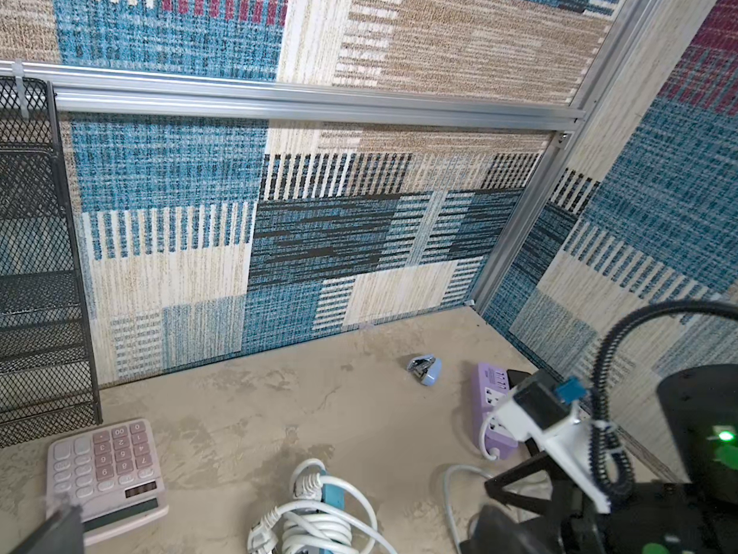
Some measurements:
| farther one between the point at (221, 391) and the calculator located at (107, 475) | point at (221, 391) |
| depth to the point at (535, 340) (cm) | 89.8 |
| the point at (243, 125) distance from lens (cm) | 43.1 |
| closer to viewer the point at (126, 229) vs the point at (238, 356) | point at (126, 229) |
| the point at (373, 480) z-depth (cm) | 52.5 |
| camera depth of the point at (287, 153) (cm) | 48.8 |
